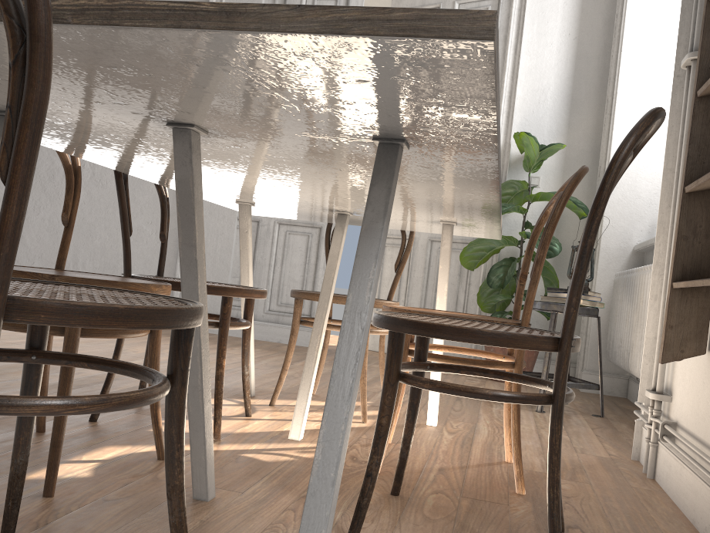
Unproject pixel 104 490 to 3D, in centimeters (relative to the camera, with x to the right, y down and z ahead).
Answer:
(-54, 48, 147)

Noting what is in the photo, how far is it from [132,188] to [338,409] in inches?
189

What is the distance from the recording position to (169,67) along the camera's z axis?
0.87 m

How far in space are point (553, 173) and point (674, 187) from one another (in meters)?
2.50

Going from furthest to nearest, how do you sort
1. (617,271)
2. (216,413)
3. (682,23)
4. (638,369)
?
1. (617,271)
2. (638,369)
3. (682,23)
4. (216,413)

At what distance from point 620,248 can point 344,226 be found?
2.50 m

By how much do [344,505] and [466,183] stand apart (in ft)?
2.54

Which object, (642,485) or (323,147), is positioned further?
(642,485)

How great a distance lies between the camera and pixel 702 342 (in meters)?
1.81

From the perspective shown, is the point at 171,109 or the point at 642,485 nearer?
the point at 171,109

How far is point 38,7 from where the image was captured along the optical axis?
66 centimetres

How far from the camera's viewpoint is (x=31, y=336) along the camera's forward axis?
110cm

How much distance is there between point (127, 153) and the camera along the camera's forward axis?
1640 millimetres

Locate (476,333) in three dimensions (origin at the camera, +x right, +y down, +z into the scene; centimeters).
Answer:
(22, 12, 125)

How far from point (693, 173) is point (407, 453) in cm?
106

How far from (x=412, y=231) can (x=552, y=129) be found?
90.8 inches

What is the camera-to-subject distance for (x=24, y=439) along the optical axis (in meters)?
1.12

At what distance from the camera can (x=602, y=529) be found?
1600 millimetres

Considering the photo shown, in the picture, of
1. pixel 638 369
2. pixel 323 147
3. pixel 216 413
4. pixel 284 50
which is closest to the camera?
pixel 284 50

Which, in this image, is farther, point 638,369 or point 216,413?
point 638,369

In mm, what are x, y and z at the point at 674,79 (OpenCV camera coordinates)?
(1139, -666, 2439)

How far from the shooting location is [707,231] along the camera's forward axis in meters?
1.81

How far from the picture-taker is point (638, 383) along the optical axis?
3.90m
